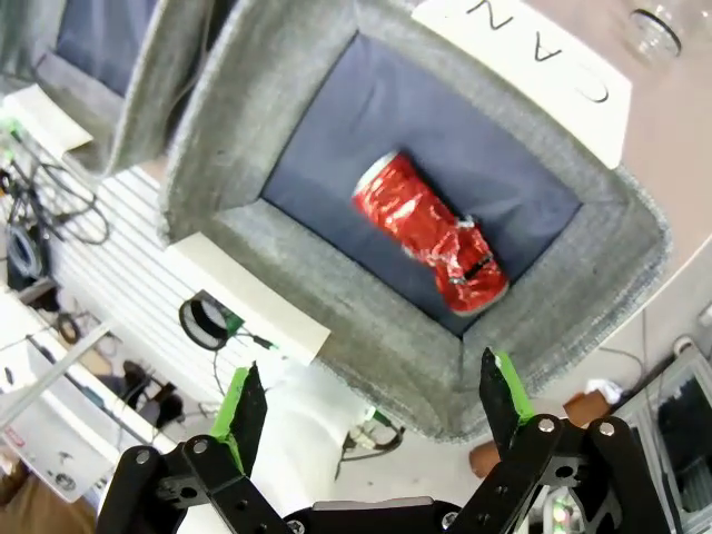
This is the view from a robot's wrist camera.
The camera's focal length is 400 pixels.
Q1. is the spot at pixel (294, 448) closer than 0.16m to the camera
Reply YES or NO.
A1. NO.

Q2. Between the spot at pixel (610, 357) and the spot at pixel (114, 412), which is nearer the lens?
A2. spot at pixel (114, 412)

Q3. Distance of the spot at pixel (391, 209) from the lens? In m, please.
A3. 0.27

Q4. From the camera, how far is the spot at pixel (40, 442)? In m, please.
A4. 0.70

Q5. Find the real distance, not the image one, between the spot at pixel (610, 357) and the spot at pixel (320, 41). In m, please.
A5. 1.38

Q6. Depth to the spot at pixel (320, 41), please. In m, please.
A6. 0.26

